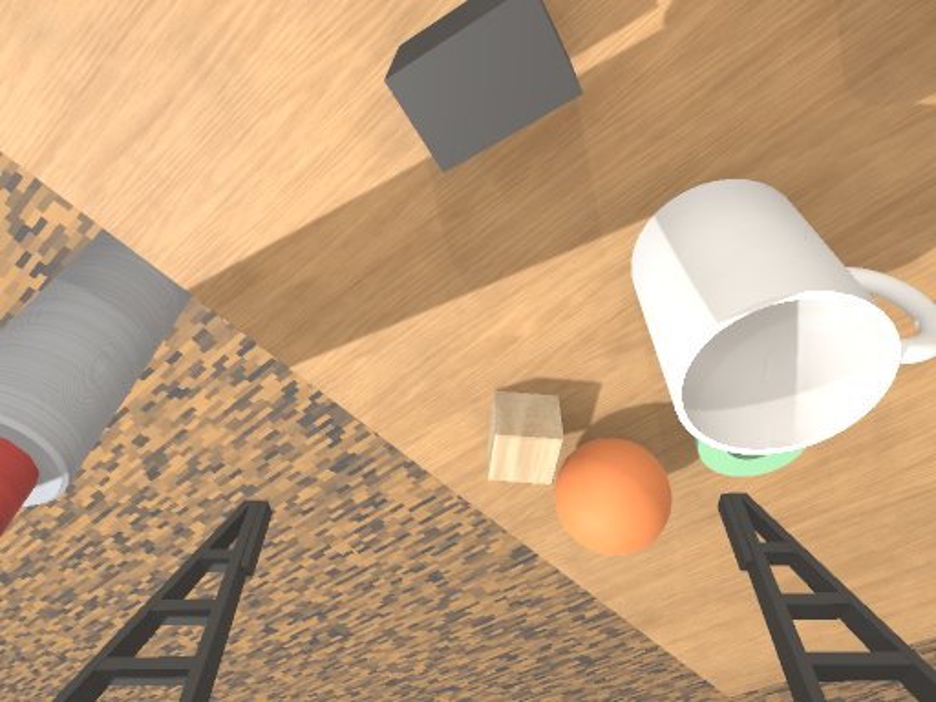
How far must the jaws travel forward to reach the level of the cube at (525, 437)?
about 5.6 inches
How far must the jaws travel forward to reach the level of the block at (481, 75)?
about 5.2 inches
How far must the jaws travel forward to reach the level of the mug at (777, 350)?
about 5.5 inches
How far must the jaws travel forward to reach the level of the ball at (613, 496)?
about 4.9 inches
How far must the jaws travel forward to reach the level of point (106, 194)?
about 7.2 inches
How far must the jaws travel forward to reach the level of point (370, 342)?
about 7.1 inches
